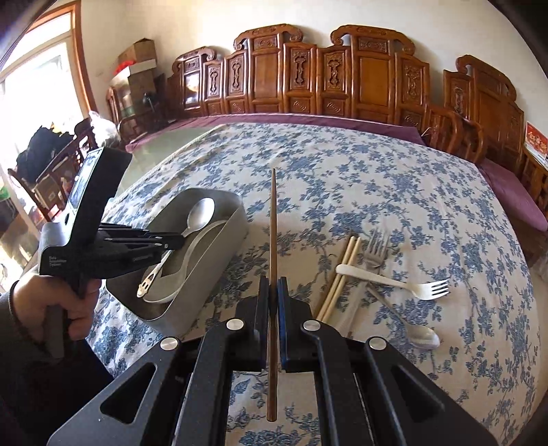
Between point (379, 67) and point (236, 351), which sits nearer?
point (236, 351)

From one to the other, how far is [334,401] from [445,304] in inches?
9.78

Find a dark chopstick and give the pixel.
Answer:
(273, 213)

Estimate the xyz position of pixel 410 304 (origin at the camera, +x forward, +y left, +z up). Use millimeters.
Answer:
(199, -162, -86)

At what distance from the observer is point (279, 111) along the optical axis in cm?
124.5

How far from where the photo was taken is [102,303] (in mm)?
234

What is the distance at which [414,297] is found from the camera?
0.669ft

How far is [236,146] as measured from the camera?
56.1 centimetres

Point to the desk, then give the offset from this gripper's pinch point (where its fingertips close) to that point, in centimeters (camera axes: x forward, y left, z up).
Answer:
(376, 178), offset (25.4, -21.1, 14.4)

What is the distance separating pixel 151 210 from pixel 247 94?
4.182ft

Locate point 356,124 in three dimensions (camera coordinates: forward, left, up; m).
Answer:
(0.973, -0.451, 0.581)

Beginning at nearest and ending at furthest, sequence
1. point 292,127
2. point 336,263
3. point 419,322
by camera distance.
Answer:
point 419,322
point 336,263
point 292,127

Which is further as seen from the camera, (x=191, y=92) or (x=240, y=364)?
(x=191, y=92)

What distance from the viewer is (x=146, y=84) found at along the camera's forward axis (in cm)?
133.5

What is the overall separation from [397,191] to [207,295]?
36.6 centimetres

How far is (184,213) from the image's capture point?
12.98 inches

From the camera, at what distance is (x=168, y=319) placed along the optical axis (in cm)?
17.6

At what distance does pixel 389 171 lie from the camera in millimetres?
405

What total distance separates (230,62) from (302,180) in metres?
1.439
